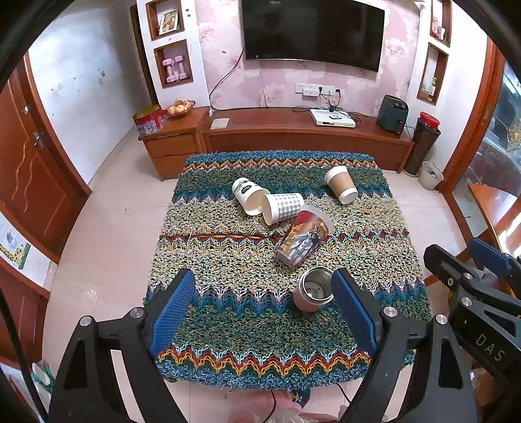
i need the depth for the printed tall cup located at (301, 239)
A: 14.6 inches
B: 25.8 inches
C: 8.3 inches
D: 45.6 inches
A
